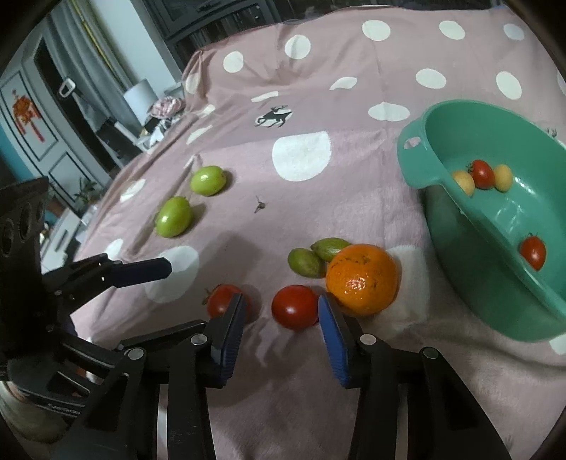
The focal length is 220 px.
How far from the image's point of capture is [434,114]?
11.2 cm

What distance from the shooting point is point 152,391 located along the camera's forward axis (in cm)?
5.4

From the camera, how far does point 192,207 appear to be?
10.18 inches

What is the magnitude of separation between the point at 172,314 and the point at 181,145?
0.396 metres

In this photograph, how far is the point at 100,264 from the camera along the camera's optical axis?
13.7cm

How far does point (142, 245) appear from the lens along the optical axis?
0.221 meters

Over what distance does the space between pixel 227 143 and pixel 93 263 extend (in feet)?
0.845

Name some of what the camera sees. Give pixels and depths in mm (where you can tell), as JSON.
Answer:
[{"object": "small dark stem", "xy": [260, 205], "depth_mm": 222}, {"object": "green bowl", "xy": [502, 276]}]

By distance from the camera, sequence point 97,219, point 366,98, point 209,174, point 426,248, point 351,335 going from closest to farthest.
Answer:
point 351,335 < point 426,248 < point 209,174 < point 366,98 < point 97,219

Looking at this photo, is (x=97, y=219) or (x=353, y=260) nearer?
(x=353, y=260)

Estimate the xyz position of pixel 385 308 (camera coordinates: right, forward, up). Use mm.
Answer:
(57, 106, -37)

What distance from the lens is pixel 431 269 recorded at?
100 mm

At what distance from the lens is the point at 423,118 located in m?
0.106

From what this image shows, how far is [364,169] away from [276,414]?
0.205 m

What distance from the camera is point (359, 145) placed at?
0.197 meters

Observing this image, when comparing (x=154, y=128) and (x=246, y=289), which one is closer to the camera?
(x=246, y=289)

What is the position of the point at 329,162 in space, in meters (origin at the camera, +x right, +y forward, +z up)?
(0.051, 0.216, 0.083)

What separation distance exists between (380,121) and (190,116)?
516 millimetres
